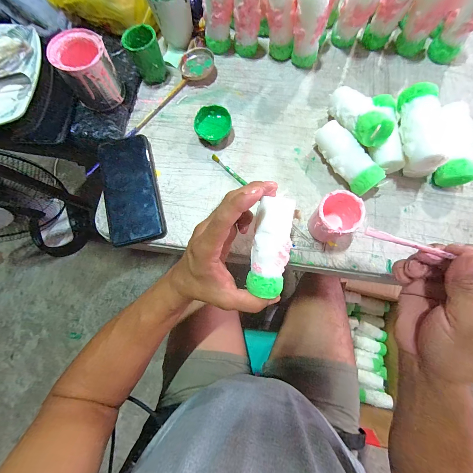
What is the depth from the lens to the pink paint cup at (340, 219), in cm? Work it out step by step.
Edge pixels: (309, 218), (364, 218)
Real size across the view: about 7.0 cm
Size in the image = 364 - 309 = 55 px
Focal length: about 240 px
Distance = focal length * real size / size in the image = 240 * 7.0 / 55 = 30.5 cm
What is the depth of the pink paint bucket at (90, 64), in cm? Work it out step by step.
Edge pixels: (67, 29), (103, 111)
Real size across the view: about 13.1 cm
Size in the image = sqrt((103 - 67)^2 + (111 - 29)^2) = 90 px
Distance = focal length * real size / size in the image = 240 * 13.1 / 90 = 34.9 cm
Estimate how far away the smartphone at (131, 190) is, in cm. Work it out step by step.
Edge pixels: (119, 139), (139, 243)
Real size across the view: about 15.3 cm
Size in the image = sqrt((139 - 119)^2 + (243 - 139)^2) = 106 px
Distance = focal length * real size / size in the image = 240 * 15.3 / 106 = 34.6 cm
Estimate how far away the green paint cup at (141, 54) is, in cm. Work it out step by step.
Edge pixels: (134, 25), (153, 85)
Real size across the view: about 9.7 cm
Size in the image = sqrt((153 - 134)^2 + (85 - 25)^2) = 63 px
Distance = focal length * real size / size in the image = 240 * 9.7 / 63 = 37.0 cm
